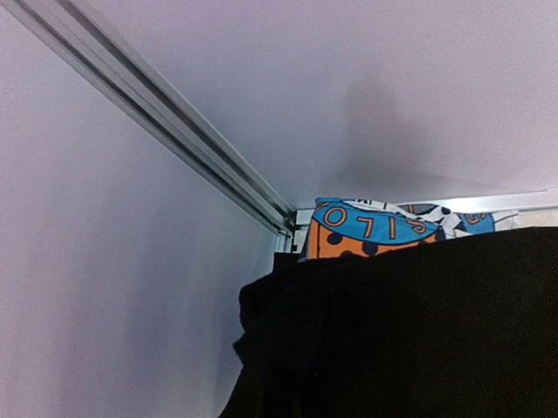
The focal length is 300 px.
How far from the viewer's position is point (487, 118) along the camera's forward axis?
191 millimetres

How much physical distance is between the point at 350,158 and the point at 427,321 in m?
0.17

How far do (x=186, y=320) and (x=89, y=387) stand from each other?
4.44 inches

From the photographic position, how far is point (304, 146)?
273 mm

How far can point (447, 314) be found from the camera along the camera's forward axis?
14.6cm

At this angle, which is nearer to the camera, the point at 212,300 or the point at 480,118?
the point at 480,118

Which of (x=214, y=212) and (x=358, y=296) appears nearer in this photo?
(x=358, y=296)

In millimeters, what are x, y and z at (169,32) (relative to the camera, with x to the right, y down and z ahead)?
(-73, -117, 170)

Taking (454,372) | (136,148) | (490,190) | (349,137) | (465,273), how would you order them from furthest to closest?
(490,190) > (349,137) > (136,148) > (465,273) > (454,372)

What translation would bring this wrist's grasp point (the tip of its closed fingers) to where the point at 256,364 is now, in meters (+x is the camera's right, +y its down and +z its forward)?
(-0.006, -0.006, -0.014)

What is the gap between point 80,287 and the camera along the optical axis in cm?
16.6

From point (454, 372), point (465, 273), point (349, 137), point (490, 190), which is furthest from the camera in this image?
point (490, 190)

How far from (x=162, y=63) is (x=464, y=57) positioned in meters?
0.21

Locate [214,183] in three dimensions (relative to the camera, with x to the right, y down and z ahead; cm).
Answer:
(-6.6, -2.2, 30.7)

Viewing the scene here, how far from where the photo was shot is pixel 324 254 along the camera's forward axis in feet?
0.76

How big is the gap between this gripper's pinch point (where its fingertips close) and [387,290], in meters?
0.09

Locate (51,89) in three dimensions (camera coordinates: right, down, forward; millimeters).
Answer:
(-153, -78, 150)

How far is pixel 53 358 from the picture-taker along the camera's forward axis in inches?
5.35

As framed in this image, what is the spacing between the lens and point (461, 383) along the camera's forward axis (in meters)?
0.12

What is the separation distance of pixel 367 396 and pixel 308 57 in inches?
8.42

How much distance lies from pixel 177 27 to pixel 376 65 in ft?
0.44

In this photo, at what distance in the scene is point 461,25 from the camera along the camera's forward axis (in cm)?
13.1

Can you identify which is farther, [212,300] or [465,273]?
[212,300]

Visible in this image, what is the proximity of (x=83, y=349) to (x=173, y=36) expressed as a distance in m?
0.23

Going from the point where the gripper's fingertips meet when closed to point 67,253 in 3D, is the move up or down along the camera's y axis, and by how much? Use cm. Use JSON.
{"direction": "up", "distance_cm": 2.0}

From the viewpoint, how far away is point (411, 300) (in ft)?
0.51

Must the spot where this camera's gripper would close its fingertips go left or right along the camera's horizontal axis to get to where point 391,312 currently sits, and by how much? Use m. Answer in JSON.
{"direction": "right", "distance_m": 0.066}
